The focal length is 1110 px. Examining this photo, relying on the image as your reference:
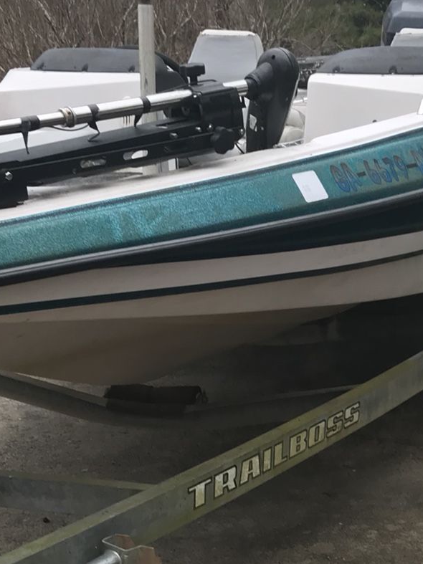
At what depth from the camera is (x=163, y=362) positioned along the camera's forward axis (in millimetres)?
3005

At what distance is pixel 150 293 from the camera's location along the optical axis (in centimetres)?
243

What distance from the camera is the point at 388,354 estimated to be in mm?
4618

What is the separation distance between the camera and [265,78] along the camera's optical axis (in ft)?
10.4

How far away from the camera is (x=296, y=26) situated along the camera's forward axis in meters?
11.8

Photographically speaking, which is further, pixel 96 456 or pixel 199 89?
pixel 96 456

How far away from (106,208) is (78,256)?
0.14 metres

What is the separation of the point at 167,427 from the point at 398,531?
0.70 metres

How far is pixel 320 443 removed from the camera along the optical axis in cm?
276

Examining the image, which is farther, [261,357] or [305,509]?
[261,357]

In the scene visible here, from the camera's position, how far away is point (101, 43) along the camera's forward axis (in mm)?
9311

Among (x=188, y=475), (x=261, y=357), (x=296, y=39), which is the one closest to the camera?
(x=188, y=475)

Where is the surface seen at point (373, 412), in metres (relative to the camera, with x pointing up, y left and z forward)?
(-0.35, -0.44, 2.97)

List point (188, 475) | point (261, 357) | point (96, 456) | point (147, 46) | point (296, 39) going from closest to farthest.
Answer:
point (188, 475) → point (147, 46) → point (96, 456) → point (261, 357) → point (296, 39)

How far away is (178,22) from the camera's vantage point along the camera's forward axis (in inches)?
384

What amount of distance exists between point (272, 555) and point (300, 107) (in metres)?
1.98

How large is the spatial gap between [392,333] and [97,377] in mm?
2191

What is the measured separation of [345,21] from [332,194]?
12.7 m

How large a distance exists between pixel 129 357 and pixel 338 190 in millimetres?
676

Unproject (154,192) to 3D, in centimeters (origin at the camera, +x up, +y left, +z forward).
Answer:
(19, 12, 242)

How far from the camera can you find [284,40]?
10597mm

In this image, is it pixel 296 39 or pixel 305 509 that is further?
pixel 296 39

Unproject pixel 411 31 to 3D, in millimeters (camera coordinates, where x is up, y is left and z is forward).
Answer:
(1219, -978, 5443)
